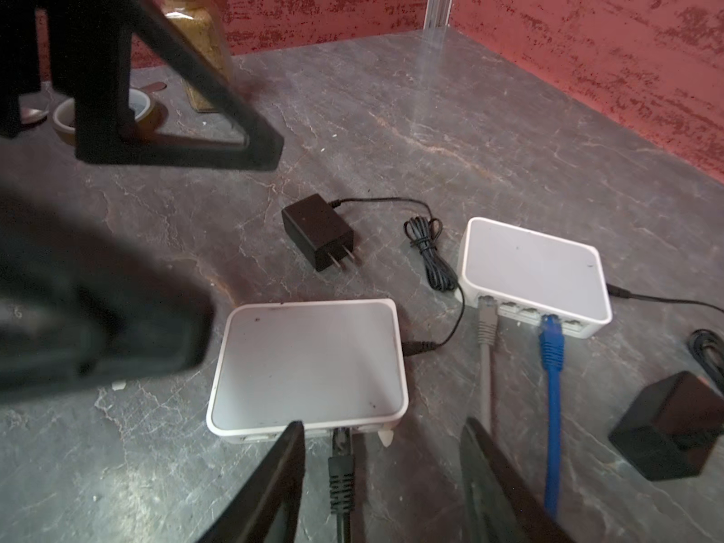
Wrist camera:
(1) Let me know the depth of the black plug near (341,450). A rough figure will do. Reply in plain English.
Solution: Looks like 16 cm.
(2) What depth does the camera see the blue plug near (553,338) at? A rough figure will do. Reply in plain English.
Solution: It's about 20 cm away.
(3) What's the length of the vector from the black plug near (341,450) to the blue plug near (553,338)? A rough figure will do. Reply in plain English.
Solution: Somewhere around 15 cm.
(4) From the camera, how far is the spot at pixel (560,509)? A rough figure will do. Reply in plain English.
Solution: 16 cm.
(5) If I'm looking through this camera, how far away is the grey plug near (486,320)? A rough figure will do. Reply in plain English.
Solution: Depth: 20 cm.
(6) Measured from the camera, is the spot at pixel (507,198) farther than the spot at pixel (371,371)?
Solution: yes
